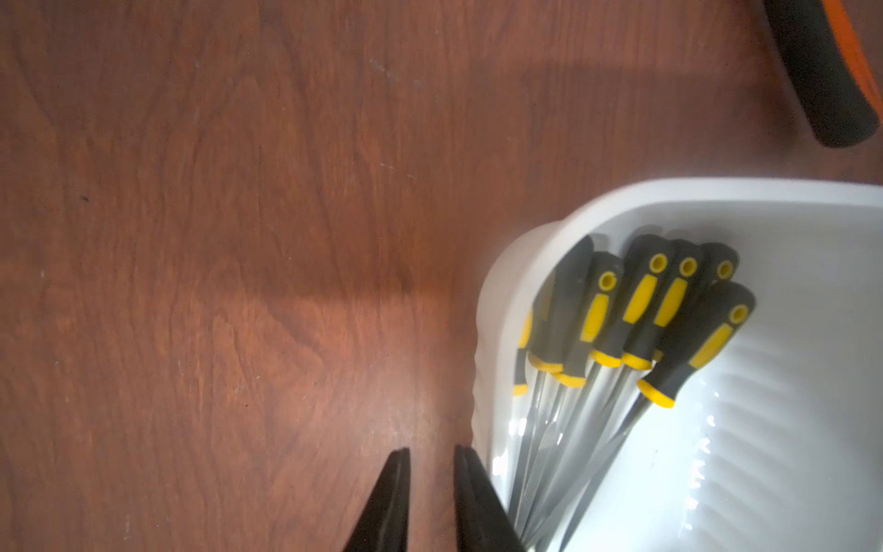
Q: In the wrist view, how should the gripper be shifted to sit in line with the white storage box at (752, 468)? I need it in centimetres.
A: Right 17.5 cm; down 7.7 cm.
Q: I need the approach-axis distance from the fingertips to the white storage box. I need it in centimetres.
A: 4.5 cm.
